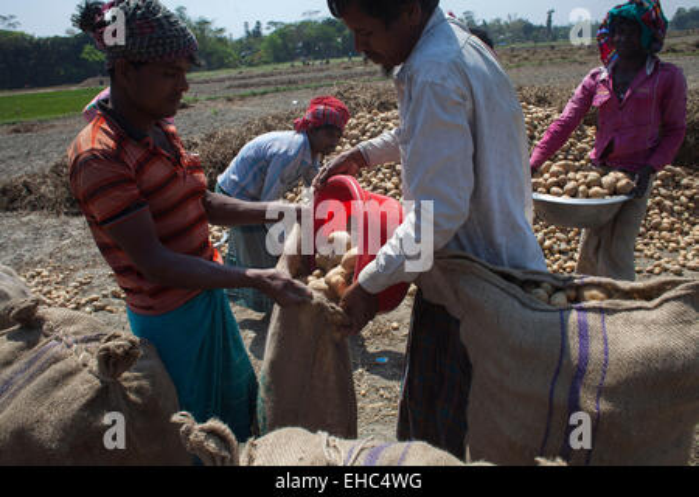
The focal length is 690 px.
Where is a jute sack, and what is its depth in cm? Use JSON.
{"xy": [303, 449], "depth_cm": 166.3}
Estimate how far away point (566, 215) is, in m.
2.965
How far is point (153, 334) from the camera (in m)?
2.109
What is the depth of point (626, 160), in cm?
318.9
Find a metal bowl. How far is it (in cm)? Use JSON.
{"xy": [577, 210], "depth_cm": 293.1}
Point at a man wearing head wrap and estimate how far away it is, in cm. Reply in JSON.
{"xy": [277, 179], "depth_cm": 354.5}
